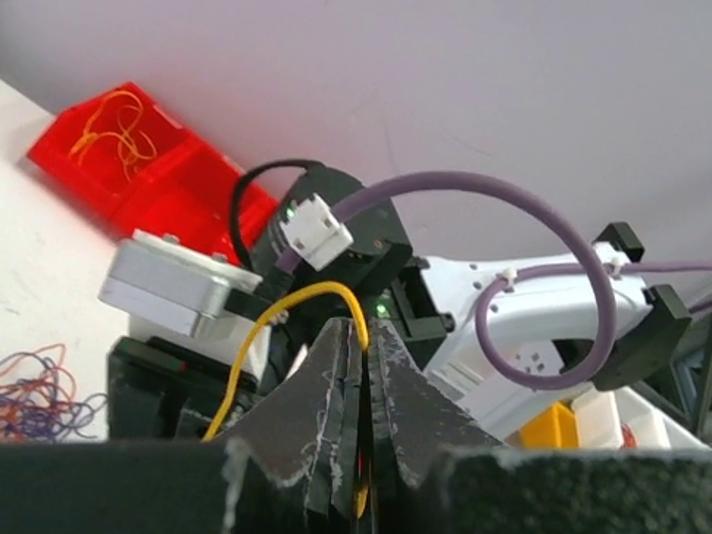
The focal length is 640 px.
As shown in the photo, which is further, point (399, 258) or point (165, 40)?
point (165, 40)

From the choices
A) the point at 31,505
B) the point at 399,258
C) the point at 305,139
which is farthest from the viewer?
the point at 305,139

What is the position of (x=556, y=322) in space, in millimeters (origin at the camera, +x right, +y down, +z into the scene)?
(133, 37, 419)

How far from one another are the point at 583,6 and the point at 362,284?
539mm

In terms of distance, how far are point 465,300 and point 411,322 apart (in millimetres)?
45

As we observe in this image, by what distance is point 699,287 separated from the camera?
880 mm

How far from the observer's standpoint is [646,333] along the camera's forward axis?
481 millimetres

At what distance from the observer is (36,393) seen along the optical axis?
1.948 feet

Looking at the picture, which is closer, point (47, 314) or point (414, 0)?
point (47, 314)

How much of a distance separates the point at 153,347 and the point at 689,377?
345.5 cm

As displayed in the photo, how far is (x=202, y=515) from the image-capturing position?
3.1 centimetres

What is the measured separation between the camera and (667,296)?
47.2cm

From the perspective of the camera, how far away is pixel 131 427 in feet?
0.866

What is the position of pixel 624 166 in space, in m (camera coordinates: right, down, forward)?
(0.345, -0.129, 0.807)

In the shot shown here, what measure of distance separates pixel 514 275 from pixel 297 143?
533 millimetres

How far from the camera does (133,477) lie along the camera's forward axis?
3.3cm

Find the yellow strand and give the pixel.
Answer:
(293,296)

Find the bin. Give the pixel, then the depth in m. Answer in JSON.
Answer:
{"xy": [183, 166], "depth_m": 0.844}

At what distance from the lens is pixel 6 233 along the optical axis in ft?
2.229
